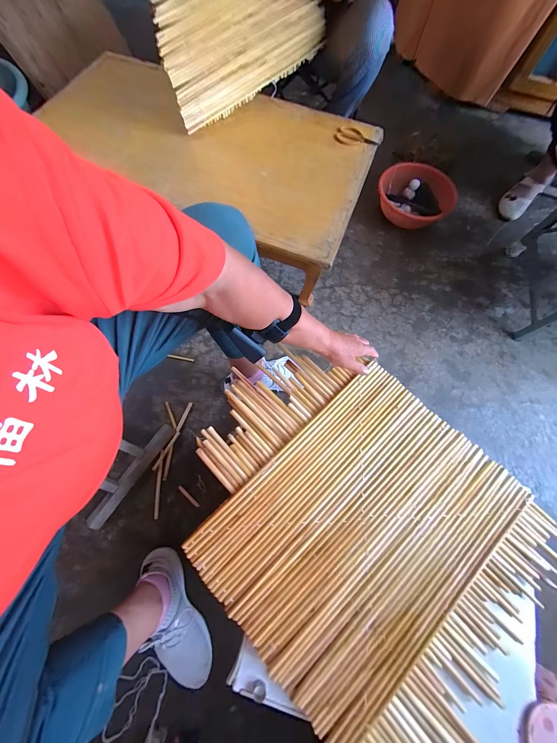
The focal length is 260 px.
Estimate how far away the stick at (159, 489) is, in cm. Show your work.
Edges: (160, 459), (155, 520)
Actual size ≈ 15.7 cm
Apparent size = √((160 - 155)² + (520 - 459)²) = 61 px
Distance = focal length × actual size / apparent size = 260 × 15.7 / 61 = 66.9 cm
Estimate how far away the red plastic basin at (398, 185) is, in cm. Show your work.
Edges: (377, 193), (457, 193)
Actual size ≈ 29.9 cm
Apparent size = 457 - 377 = 80 px
Distance = focal length × actual size / apparent size = 260 × 29.9 / 80 = 97.2 cm
